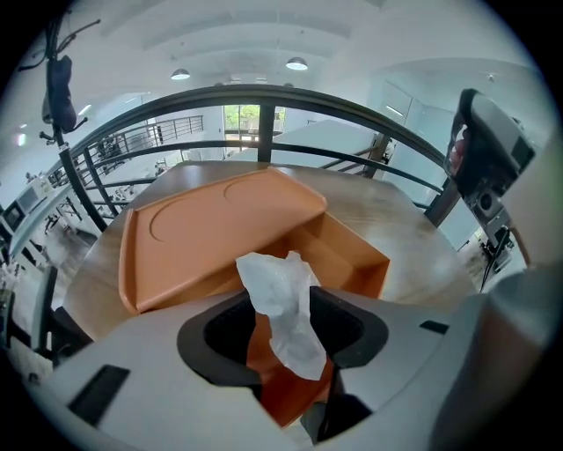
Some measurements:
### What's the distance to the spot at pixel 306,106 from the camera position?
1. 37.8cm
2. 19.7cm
1. 37.8cm

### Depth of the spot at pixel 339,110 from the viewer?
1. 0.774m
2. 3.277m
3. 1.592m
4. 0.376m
4. 0.376m

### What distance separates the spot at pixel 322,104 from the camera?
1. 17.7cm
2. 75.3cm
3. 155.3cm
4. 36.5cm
4. 36.5cm

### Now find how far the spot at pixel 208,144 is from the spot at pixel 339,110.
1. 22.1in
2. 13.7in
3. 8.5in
1. 22.1in

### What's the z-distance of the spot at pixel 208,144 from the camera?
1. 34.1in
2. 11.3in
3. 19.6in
3. 19.6in

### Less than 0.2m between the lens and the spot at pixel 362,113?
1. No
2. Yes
1. No

